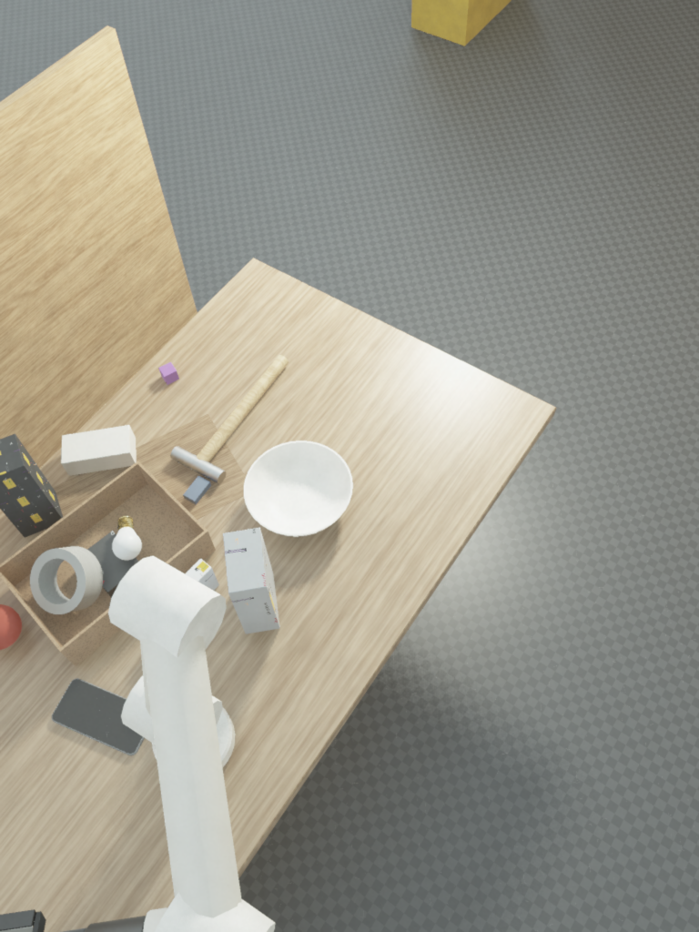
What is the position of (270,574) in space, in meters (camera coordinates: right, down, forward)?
(-0.130, 0.180, 1.365)

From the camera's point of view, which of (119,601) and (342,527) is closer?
(119,601)

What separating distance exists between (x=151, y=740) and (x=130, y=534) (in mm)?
390

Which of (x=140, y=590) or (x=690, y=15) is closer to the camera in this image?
(x=140, y=590)

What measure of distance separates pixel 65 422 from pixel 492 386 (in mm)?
1034

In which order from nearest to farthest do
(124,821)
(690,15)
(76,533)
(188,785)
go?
(188,785), (124,821), (76,533), (690,15)

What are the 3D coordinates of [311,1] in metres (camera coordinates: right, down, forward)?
(-0.160, -1.971, 3.493)

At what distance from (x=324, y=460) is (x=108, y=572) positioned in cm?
42.7

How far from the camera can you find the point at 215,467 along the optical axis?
1.526 metres

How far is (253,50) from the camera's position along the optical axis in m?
3.323

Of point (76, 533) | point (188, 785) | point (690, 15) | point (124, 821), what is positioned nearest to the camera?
point (188, 785)

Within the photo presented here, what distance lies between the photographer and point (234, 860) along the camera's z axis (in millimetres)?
930

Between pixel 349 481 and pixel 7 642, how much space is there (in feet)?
2.065

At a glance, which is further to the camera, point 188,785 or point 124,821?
point 124,821

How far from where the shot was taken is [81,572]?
1.351 meters

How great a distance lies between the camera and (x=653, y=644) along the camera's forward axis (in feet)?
6.492

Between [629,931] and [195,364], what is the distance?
1452mm

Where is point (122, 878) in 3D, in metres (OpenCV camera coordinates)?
(-0.329, 0.598, 1.193)

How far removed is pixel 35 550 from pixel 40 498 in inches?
3.53

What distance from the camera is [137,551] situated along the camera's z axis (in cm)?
140.1

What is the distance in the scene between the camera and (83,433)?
155.2 cm

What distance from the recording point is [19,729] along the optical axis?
1.312 meters

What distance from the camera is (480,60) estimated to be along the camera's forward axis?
322.7 centimetres
